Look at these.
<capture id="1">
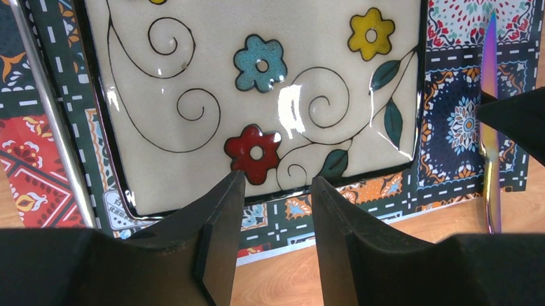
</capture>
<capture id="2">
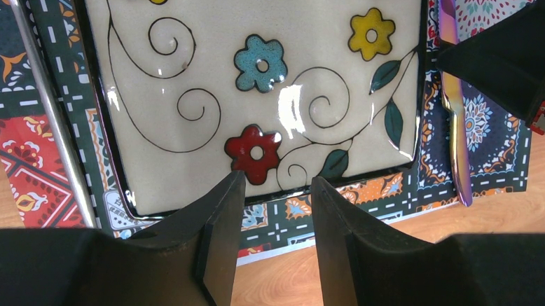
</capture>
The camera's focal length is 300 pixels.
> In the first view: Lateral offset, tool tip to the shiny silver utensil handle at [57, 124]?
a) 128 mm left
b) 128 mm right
a) 128 mm left
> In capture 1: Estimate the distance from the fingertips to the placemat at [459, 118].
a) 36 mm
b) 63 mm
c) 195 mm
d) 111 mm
c) 195 mm
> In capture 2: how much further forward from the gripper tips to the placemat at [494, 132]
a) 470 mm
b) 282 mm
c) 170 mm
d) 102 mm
d) 102 mm
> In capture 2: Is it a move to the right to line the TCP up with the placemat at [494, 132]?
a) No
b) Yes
b) Yes
